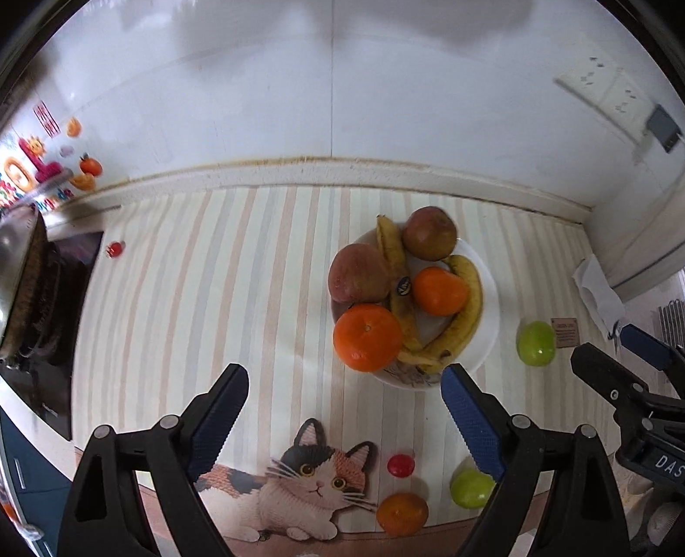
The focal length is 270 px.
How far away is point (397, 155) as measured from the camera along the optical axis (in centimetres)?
35.1

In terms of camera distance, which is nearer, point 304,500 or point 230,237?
point 304,500

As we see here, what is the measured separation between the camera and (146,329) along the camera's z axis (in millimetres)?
294

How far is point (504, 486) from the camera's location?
0.041 metres

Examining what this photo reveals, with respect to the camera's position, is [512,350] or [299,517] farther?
[512,350]

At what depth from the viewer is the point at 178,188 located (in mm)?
377

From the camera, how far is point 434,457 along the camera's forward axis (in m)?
0.246

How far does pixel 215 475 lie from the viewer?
0.743 feet

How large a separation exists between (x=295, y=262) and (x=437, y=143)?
0.834 ft

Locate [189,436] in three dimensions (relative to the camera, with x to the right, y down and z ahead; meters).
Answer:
(-0.046, 0.046, 0.060)

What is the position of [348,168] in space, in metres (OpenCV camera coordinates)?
(0.008, -0.158, 0.363)

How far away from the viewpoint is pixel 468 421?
79 mm

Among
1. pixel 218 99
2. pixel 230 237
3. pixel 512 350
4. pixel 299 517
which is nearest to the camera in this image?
pixel 299 517

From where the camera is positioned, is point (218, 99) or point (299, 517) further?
point (218, 99)

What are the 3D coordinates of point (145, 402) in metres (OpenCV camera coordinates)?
(-0.261, 0.160, 0.254)

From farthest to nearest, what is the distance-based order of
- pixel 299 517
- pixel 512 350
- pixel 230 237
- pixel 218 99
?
pixel 230 237 → pixel 512 350 → pixel 218 99 → pixel 299 517

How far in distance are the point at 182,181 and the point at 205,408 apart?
1.368ft

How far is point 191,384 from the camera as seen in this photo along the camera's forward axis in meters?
0.270

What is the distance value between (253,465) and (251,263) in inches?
9.94

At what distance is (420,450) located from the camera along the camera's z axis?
0.250 meters

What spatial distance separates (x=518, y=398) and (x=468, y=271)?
0.187 metres

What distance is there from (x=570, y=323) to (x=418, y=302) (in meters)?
0.298

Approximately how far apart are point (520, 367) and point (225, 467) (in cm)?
39.6
